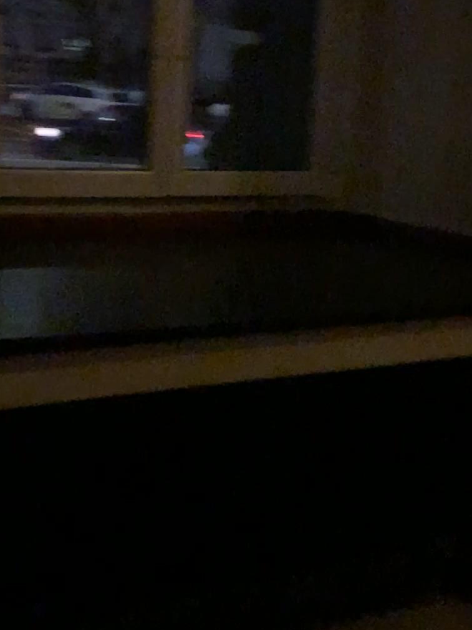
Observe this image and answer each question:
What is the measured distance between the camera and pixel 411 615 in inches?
104

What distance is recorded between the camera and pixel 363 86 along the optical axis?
9.80 ft

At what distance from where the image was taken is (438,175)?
2.82m

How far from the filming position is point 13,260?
7.90 feet

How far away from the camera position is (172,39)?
9.14 ft

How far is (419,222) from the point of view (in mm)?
2883

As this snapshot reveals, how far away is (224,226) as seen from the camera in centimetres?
301

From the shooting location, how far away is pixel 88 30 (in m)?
2.72

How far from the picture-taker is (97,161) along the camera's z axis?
2.86 metres
